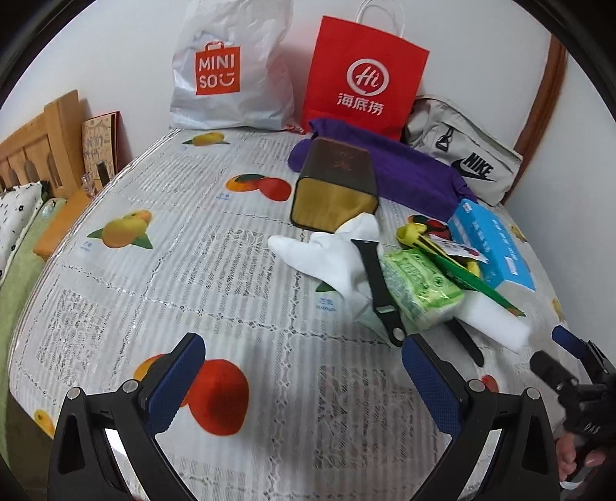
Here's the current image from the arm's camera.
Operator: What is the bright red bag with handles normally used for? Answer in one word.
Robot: Carrying
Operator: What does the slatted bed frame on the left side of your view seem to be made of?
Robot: Light-coloured wood
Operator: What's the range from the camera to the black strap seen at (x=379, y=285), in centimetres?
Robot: around 18.5 centimetres
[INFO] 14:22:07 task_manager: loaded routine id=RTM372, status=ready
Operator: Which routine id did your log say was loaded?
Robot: The log says the loaded routine id was RTM372.
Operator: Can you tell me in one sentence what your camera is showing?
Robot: A table with a fruit-print cover holds shopping bags, a purple cloth, a dark and gold box, a blue box and a pile of small items, with black gripper jaws in the foreground.
